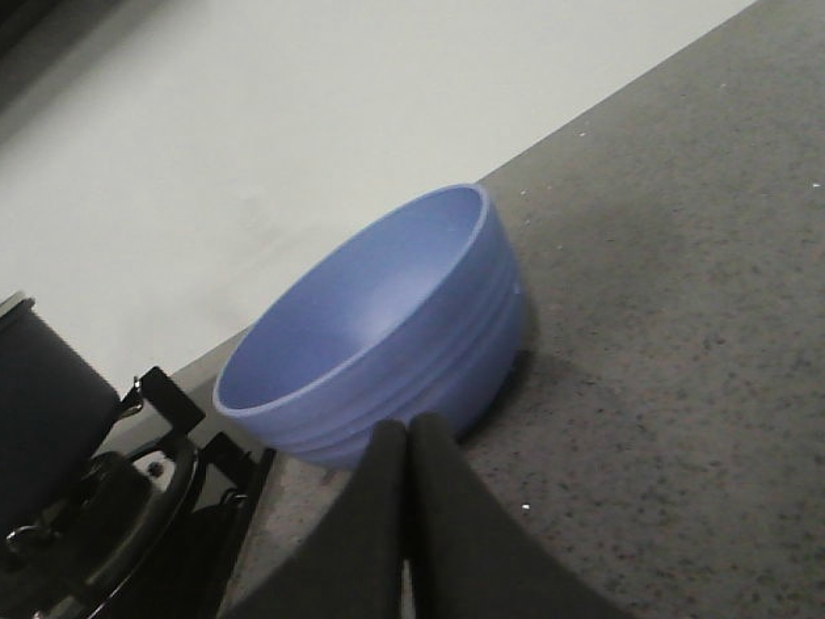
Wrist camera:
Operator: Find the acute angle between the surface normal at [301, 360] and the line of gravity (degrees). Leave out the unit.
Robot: 70
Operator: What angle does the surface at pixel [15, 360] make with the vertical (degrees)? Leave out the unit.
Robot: 2
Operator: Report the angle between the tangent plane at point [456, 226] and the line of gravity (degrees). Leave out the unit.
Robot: 16
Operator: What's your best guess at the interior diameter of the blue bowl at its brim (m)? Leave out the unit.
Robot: 0.154
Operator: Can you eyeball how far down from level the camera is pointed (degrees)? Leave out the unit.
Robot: 21
